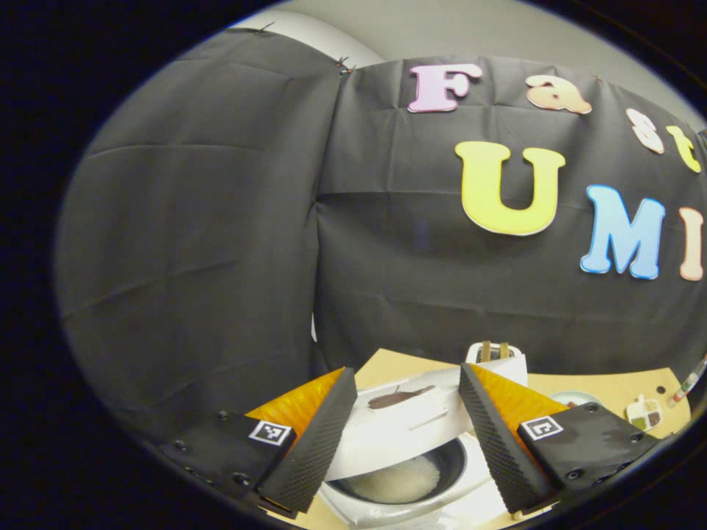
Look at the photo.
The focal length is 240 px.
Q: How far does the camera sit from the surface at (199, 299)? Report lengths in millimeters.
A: Maybe 554 mm.
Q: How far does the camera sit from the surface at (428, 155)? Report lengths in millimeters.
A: I'd estimate 524 mm.
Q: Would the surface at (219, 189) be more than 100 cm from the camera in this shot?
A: No.
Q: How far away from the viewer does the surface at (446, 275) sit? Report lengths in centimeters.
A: 56.4 cm or so.
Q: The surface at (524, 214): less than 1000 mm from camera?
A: Yes.
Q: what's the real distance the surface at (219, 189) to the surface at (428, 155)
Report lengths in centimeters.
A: Estimated: 56.5 cm.
